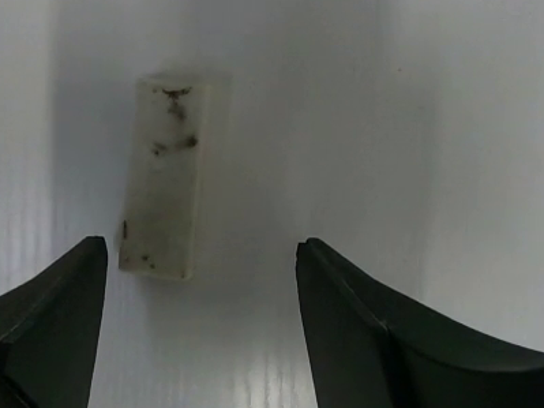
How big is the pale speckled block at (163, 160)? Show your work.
Physical size ≈ 5.4 cm
Opposite edges: (154, 274), (170, 77)
Size in the image = √((170 − 154)² + (274 − 77)²) = 198 px
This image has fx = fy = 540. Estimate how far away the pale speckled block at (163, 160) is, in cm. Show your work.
Depth = focal length × physical size / size in the image = 540 × 5.4 / 198 = 14.7 cm
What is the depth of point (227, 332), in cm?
15.9
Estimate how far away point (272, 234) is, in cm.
15.4
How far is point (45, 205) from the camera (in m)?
0.16
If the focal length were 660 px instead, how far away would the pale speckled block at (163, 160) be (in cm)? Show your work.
Depth = focal length × physical size / size in the image = 660 × 5.4 / 198 = 18.0 cm
